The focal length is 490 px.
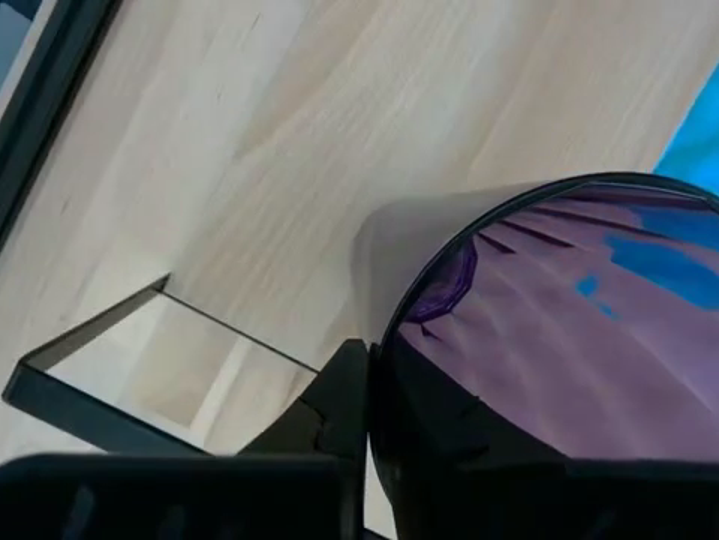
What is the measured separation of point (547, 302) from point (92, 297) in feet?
0.83

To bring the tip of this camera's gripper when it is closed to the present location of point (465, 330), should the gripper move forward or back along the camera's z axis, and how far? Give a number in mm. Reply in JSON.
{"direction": "forward", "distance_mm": 41}

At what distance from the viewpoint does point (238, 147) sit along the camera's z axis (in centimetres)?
23.9

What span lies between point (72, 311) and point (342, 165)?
18.5 cm

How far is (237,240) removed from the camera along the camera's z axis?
0.24 m

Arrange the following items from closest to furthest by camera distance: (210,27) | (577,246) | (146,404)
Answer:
(577,246) < (210,27) < (146,404)

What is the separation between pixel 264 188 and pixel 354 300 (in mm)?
74

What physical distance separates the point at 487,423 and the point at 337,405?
0.82 inches

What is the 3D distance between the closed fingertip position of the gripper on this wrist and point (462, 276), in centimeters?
5.7

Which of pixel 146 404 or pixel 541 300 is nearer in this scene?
pixel 541 300

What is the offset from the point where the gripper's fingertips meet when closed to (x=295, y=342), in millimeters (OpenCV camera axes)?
(-37, 18, 144)

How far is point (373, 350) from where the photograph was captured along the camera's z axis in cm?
9.7

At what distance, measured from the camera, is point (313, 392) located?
0.248ft

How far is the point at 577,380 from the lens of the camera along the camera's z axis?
0.449 ft

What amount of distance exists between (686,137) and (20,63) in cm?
37.9

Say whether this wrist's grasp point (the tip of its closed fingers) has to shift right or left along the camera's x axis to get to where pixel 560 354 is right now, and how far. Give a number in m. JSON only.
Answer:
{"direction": "right", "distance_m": 0.054}

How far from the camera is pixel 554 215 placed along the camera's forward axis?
0.463ft

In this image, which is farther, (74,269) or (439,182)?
(74,269)

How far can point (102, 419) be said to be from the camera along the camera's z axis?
0.382 feet

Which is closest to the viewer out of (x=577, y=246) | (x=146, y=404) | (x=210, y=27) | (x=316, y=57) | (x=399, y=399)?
(x=399, y=399)

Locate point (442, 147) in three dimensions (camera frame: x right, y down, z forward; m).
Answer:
(0.042, -0.062, 0.252)

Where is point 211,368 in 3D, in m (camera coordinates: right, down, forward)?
(-0.092, 0.061, 0.297)

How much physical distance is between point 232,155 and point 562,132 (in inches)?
6.71

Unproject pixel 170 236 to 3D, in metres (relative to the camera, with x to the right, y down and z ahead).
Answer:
(-0.113, -0.020, 0.282)

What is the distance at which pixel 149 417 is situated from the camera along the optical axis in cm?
29.6

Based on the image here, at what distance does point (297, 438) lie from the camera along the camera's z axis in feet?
0.20

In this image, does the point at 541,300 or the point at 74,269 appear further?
the point at 74,269
